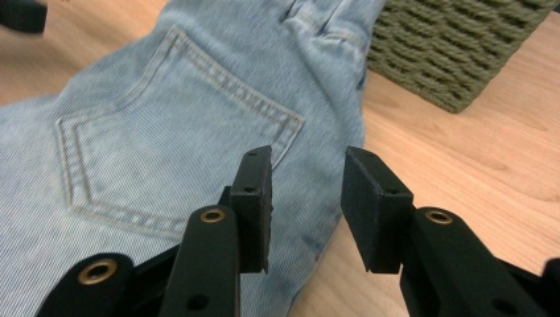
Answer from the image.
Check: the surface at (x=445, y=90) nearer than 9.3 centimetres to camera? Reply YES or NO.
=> NO
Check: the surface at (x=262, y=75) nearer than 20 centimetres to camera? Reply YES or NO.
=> YES
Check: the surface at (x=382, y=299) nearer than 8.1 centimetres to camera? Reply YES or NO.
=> NO
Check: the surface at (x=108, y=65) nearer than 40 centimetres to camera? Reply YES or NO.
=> YES
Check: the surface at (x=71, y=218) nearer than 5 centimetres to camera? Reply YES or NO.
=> NO
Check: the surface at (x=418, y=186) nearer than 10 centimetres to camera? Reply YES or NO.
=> NO
